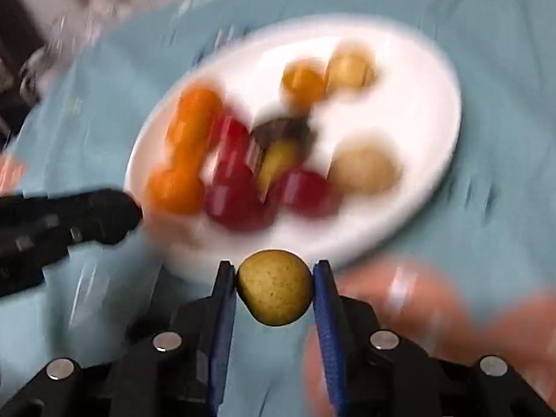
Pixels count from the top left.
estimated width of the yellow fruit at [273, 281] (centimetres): 2.5
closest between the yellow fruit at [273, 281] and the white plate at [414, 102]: yellow fruit
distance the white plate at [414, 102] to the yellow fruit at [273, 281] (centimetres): 18.4
